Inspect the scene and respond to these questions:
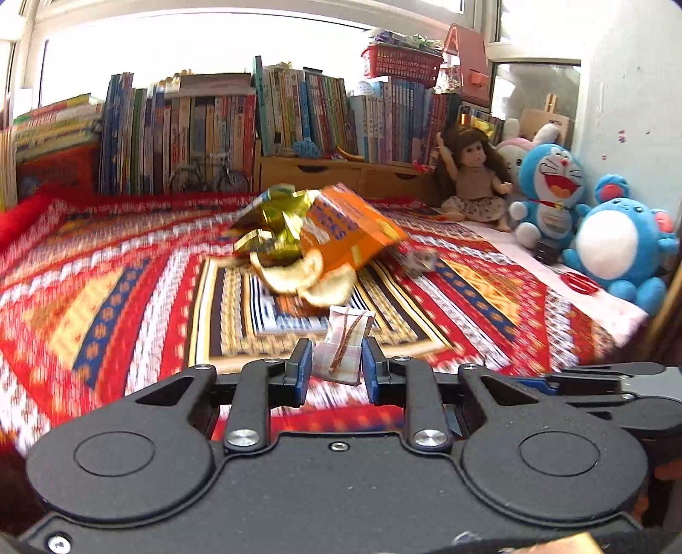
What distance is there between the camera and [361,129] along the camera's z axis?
71.4cm

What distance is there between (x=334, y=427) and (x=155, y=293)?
0.733ft

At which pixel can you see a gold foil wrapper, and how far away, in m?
(277, 217), 0.417 m

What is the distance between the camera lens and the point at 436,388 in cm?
8.2

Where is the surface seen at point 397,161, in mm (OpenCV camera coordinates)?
(152, -278, 778)

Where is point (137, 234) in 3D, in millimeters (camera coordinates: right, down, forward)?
(-307, -54, 414)

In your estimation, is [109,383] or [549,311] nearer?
[109,383]

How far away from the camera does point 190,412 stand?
2.60 inches

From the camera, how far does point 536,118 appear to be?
26.75 inches

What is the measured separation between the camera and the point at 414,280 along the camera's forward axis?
1.272 ft

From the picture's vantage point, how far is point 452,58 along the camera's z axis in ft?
2.42

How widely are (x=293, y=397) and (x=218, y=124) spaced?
2.212 feet

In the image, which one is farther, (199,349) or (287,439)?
(199,349)

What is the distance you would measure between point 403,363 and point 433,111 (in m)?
0.82

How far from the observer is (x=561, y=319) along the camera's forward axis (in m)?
0.33

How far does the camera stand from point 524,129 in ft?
2.36

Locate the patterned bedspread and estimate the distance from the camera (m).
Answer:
(128, 290), 0.283 m

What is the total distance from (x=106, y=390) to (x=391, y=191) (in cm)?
72.6

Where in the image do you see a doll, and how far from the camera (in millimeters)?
(473, 179), 700 millimeters

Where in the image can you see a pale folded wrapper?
(344, 343)

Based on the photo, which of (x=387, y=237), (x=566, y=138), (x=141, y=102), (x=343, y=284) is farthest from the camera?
(x=566, y=138)
